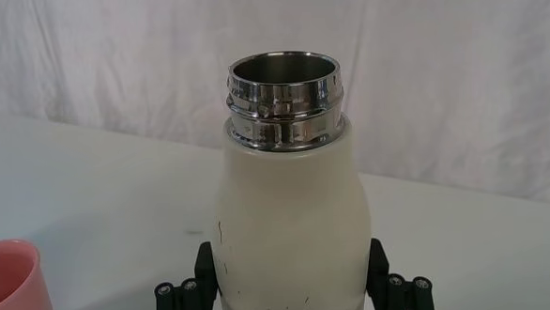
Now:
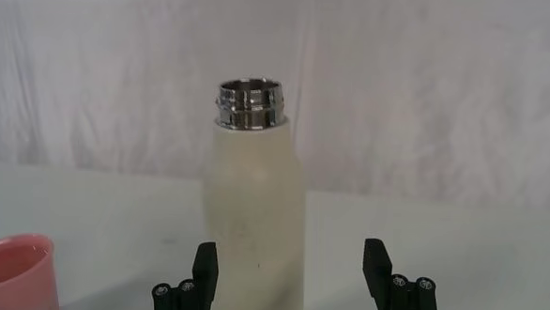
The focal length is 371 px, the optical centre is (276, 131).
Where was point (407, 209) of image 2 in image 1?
[487, 208]
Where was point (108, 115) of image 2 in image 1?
[133, 69]
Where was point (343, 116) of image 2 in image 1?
[411, 83]
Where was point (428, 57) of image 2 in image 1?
[539, 11]
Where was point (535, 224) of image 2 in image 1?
out of view
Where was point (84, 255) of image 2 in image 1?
[97, 243]
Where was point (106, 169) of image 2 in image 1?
[134, 128]
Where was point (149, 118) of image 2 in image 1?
[178, 75]
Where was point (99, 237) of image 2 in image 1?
[116, 220]
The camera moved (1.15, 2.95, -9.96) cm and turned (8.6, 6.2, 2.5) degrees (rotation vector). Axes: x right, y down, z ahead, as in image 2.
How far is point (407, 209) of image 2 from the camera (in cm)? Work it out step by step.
In image 1: (487, 208)
Lens distortion: small
Without the rotation = (487, 208) rotated by (-8.6, -6.2, -2.5) degrees = (448, 254)
Parallax in y = 254 - 209 = 45 px
Pixels from centre = 254 - 131 = 123 px
Depth = (focal length · move down - pixels from centre · move ahead) / parallax = (371 · 2.95 - 123 · (-9.96)) / 45 = (1094.45 - (-1225.08)) / 45 = 2319.53 / 45 = 51.5 cm
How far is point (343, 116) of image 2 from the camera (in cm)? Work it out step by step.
In image 1: (411, 83)
Lens distortion: small
Without the rotation = (411, 83) rotated by (-8.6, -6.2, -2.5) degrees = (365, 135)
Parallax in x = 365 - 343 = 22 px
Pixels from centre = 365 - 276 = 89 px
Depth = (focal length · move right - pixels from centre · move ahead) / parallax = (371 · 1.15 - 89 · (-9.96)) / 22 = (426.65 - (-886.44)) / 22 = 1313.09 / 22 = 59.7 cm
